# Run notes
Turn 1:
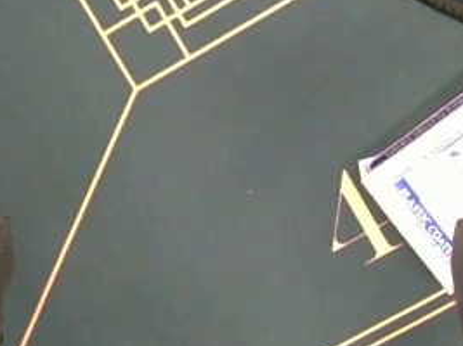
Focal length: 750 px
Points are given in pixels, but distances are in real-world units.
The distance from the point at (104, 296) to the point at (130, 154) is 6.9 centimeters.
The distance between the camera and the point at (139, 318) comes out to 35.7 centimeters.
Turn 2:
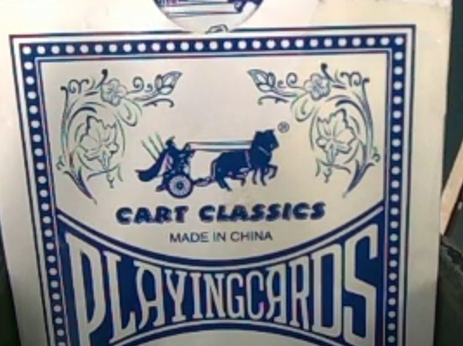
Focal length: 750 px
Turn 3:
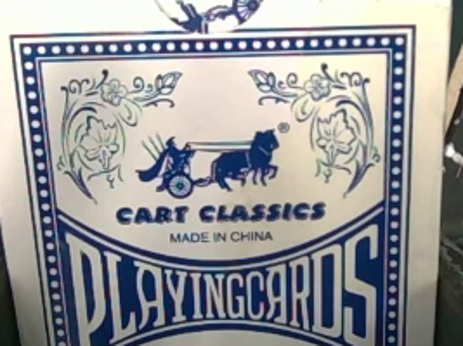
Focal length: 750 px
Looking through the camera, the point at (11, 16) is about 9.9 centimeters away.
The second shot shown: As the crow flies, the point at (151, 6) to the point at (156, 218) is 3.0 centimeters.
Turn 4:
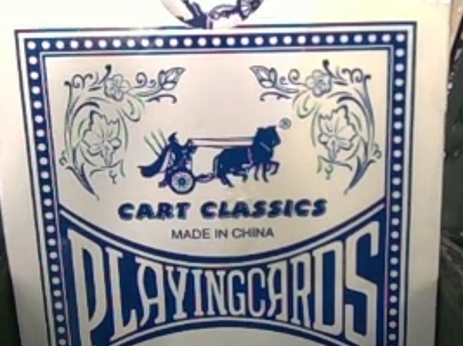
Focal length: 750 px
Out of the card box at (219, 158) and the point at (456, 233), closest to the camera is the card box at (219, 158).
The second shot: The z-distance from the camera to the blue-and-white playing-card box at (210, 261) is 10.9 centimeters.
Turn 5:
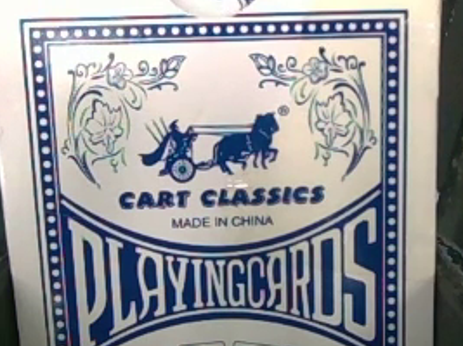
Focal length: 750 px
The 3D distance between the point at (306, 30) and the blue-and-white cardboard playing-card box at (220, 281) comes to 3.9 centimeters.
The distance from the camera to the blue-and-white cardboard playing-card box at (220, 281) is 11.3 centimeters.
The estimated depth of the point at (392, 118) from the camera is 10.7 centimeters.
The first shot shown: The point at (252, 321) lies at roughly 35.3 centimeters from the camera.
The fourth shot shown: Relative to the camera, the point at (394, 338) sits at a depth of 11.2 centimeters.
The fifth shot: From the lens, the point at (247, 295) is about 10.2 centimeters away.
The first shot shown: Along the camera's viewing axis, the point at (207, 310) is 35.3 centimeters out.
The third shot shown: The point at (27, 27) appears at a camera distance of 9.9 centimeters.
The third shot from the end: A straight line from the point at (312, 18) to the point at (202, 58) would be 1.6 centimeters long.
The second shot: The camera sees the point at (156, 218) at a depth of 10.7 centimeters.
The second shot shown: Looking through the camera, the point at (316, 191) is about 10.4 centimeters away.
